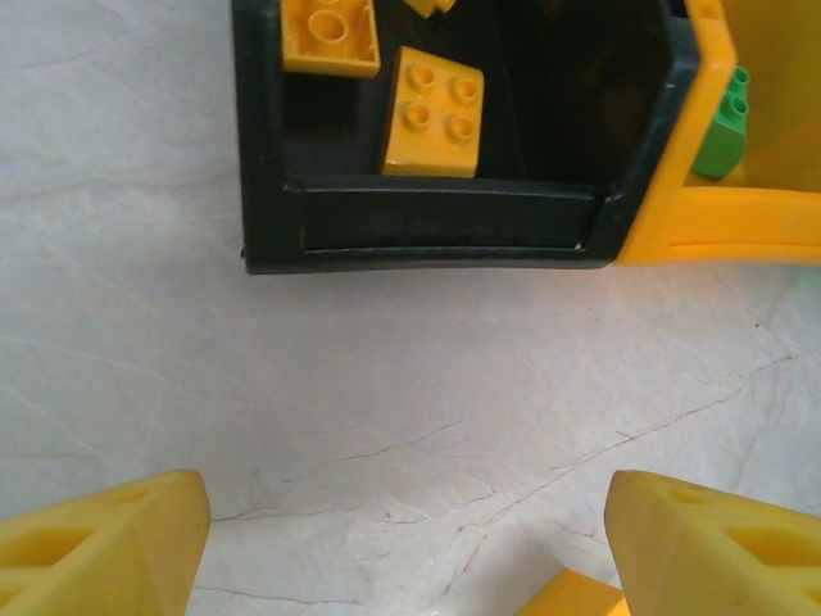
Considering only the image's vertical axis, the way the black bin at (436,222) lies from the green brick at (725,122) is down.
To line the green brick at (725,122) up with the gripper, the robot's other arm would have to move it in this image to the left.
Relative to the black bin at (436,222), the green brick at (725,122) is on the right in the image.
